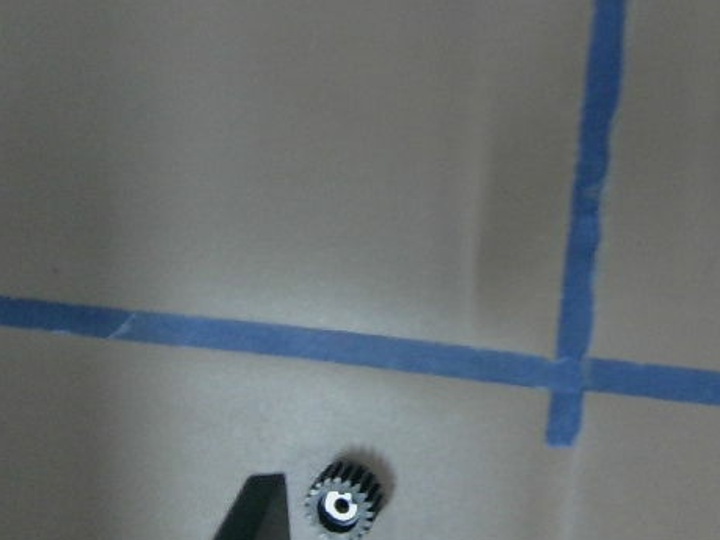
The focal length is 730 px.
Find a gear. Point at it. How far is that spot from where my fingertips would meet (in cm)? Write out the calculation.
Where the fingertips would meet: pixel (504, 485), depth ≈ 16.0 cm
Gear: pixel (345, 493), depth ≈ 22.1 cm
Ahead = object depth − fingertip depth = 22.1 − 16.0 = 6.1 cm
Right of the fingertips ≈ -4.4 cm
Down from the fingertips ≈ 2.4 cm
Total distance = √(ahead² + right² + down²) = √(6.1² + (-4.4)² + 2.4²) = 7.9 cm
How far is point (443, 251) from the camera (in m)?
0.213
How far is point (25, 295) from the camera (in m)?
0.235
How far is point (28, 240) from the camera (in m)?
0.232
